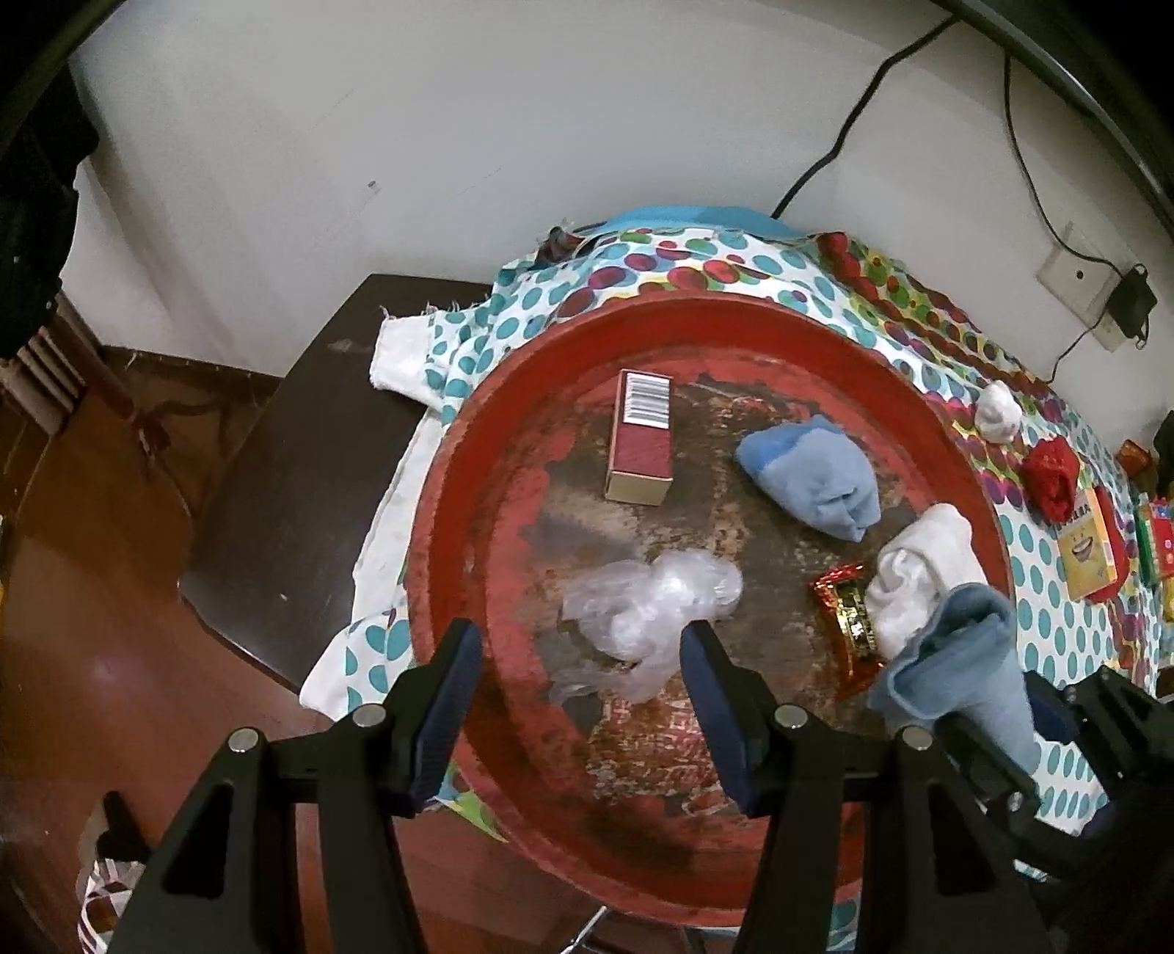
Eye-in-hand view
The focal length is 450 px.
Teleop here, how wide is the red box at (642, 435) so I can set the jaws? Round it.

I'd put it at 3 centimetres.

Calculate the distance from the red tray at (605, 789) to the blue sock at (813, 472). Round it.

It's about 17 centimetres.

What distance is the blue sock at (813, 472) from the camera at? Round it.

Around 19 centimetres.

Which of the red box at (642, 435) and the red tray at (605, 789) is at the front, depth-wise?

Going with the red tray.

